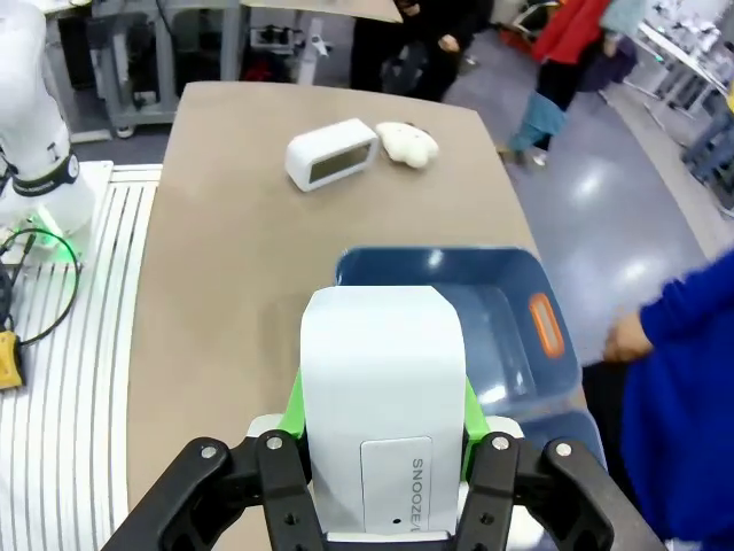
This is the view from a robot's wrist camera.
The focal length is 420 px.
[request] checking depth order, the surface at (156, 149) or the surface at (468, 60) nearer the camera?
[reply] The nearer one is the surface at (156, 149).
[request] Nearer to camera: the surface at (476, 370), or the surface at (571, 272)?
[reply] It's the surface at (476, 370).
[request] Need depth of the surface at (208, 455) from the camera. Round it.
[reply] Roughly 0.1 m.
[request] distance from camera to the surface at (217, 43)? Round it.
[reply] Maybe 1.8 m.
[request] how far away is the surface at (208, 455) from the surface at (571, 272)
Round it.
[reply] Looks like 2.0 m.
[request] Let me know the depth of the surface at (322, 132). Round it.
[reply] Approximately 0.6 m.
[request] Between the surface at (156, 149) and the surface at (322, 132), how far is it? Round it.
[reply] Straight line: 1.5 m.
